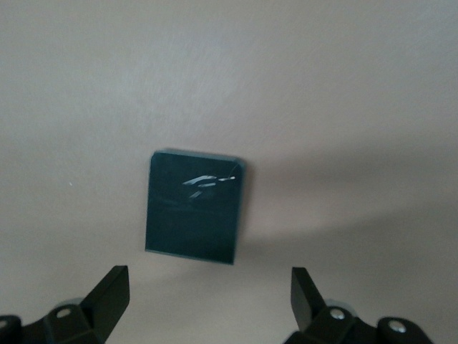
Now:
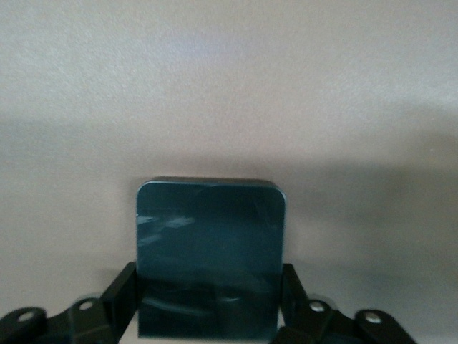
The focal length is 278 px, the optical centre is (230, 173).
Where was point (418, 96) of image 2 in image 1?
out of view
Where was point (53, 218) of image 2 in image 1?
out of view
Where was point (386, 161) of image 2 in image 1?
out of view
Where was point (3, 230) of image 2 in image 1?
out of view
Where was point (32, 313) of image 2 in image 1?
on the gripper
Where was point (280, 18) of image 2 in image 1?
out of view
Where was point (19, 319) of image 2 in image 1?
on the gripper
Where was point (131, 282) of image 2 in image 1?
on the gripper
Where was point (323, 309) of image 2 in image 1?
on the gripper
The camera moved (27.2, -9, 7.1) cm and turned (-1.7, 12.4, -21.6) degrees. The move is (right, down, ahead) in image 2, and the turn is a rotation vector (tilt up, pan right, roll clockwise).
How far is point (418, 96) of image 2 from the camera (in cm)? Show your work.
In image 1: out of view, so can't triangulate
Estimated depth ≈ 14.4 cm
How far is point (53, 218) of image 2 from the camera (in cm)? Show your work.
In image 1: out of view, so can't triangulate
Estimated depth ≈ 14.5 cm
